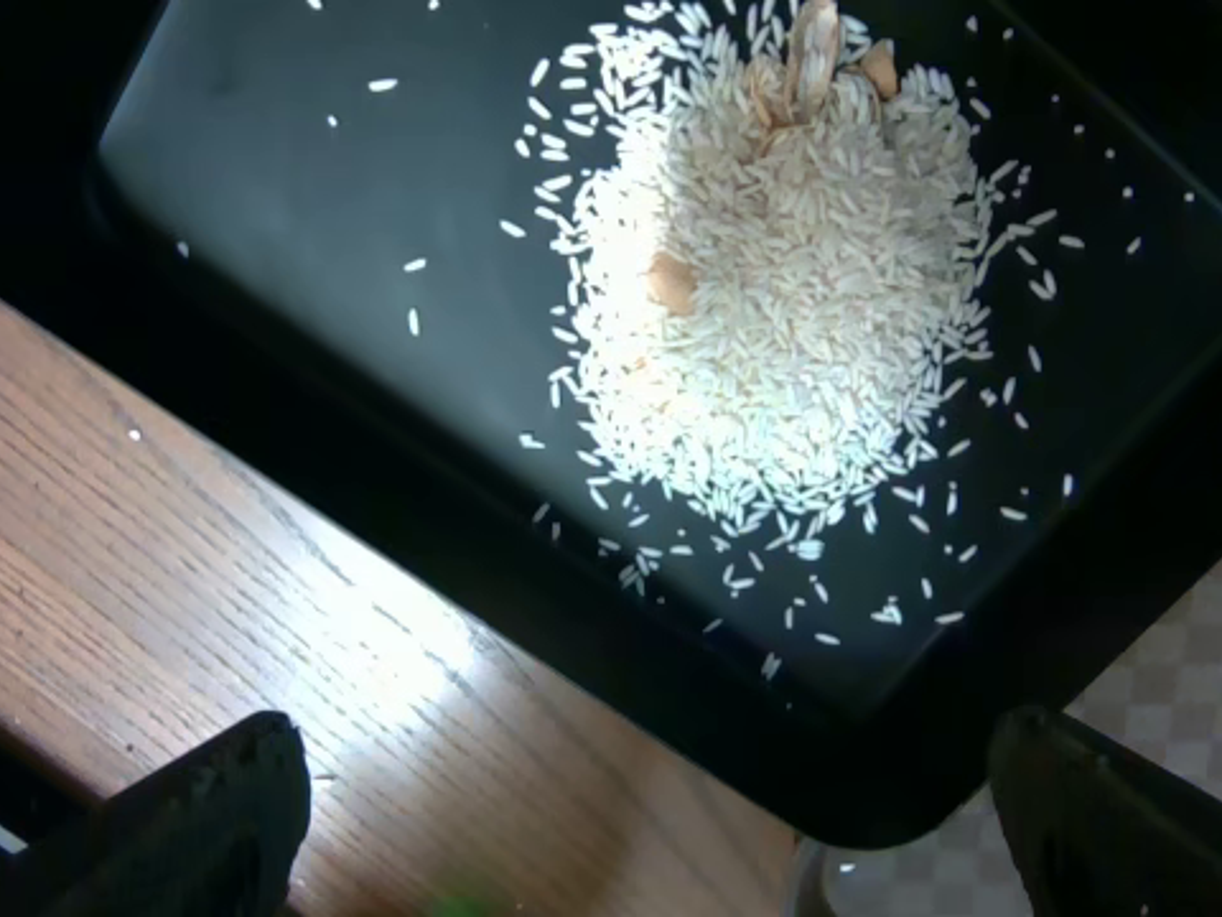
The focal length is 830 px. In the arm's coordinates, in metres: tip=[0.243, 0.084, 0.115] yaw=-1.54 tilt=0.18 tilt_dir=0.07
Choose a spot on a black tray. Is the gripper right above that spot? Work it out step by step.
Black tray: pixel (1210, 383)
Where the gripper would land: (644, 462)
Gap right in the image ≈ 0.141 m
Gap up in the image ≈ 0.024 m
Image right, in the arm's axes = (cos(yaw), sin(yaw)) = (cos(-1.54), sin(-1.54)) = (0.031, -1.000)
Image up, in the arm's axes = (-sin(yaw), cos(yaw)) = (1.000, 0.031)
Move = gap right × image right + gap up × image up = 0.141 × (0.031, -1.000) + 0.024 × (1.000, 0.031) = (0.028, -0.140) m
New position = tip + move = (0.243, 0.084) + (0.028, -0.140) = (0.271, -0.056) m
Distance to move = √(0.028² + (-0.140)²) = 0.143 m
Lined up (within 0.02 m)? 0.143 ≥ 0.02, so no
